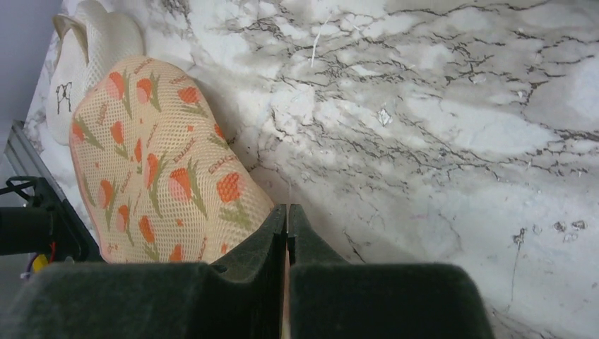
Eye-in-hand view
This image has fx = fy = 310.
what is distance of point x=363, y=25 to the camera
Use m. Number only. 0.212
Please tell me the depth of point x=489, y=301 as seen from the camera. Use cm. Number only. 15.8
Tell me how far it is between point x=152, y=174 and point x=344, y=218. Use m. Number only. 0.128
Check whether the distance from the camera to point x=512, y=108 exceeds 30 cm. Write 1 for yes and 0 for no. 0
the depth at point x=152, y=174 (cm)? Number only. 19.4
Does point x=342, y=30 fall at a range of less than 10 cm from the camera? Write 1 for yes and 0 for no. 0
